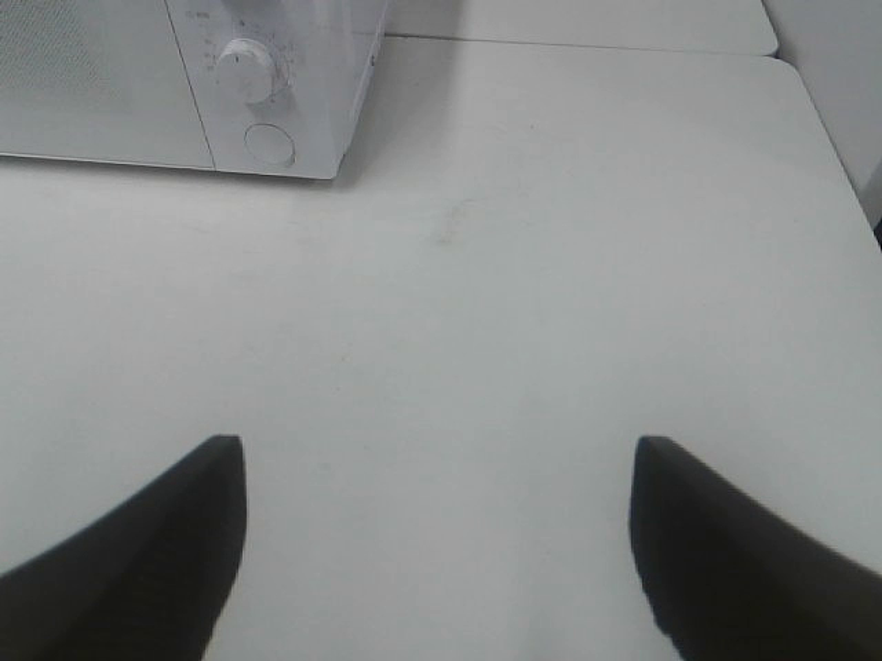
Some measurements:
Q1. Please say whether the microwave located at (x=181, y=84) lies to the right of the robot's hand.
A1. No.

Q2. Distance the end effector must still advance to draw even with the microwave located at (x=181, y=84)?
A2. It's 39.6 cm.

